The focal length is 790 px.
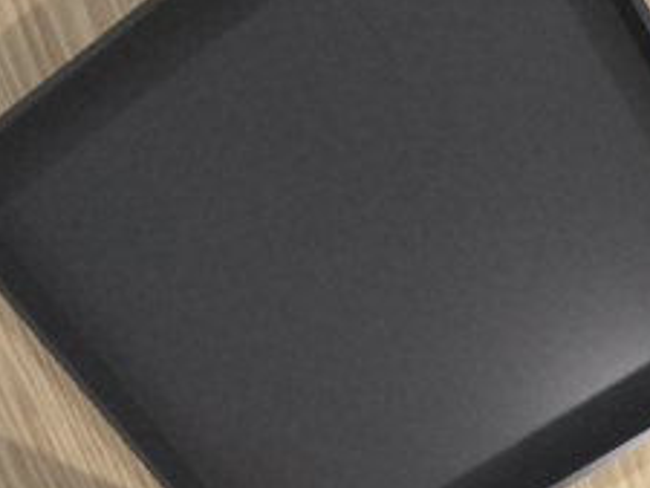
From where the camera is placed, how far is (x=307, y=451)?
1.317ft

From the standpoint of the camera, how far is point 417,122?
1.218 feet

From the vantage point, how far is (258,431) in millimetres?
403

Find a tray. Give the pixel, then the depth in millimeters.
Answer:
(382, 215), 379 millimeters

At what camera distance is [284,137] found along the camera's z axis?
380 millimetres

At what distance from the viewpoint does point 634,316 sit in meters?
0.371
